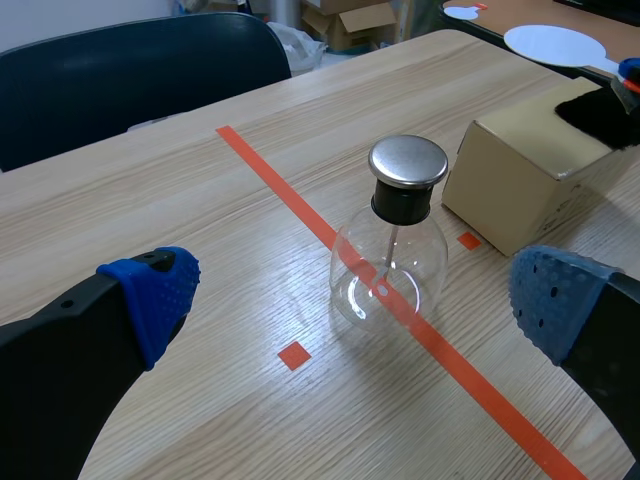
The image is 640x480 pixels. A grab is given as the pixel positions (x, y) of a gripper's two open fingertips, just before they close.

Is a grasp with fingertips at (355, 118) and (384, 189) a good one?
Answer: No

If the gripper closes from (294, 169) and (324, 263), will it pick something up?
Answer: No

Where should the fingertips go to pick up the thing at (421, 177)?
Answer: [[339, 203], [463, 199]]

